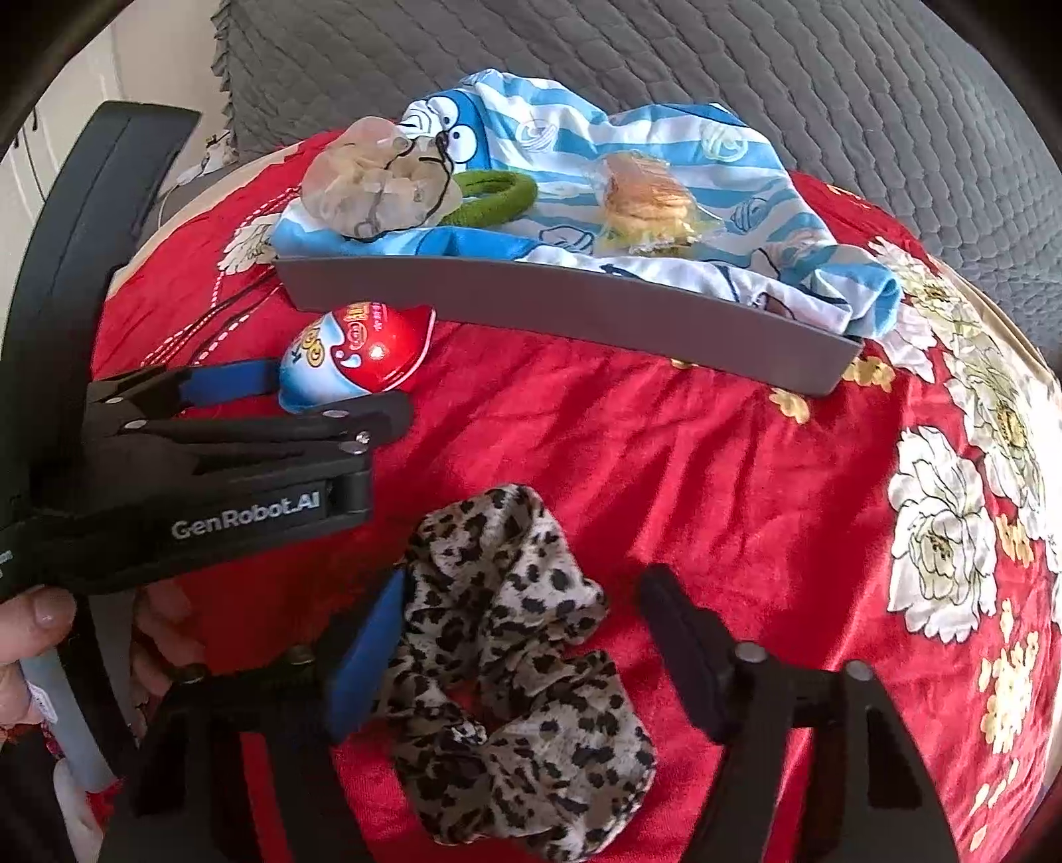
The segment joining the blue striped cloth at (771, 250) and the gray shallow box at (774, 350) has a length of 0.075 metres.
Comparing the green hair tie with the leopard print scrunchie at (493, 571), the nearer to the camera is the leopard print scrunchie.
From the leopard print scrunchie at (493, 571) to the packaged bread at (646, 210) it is 0.155 metres.
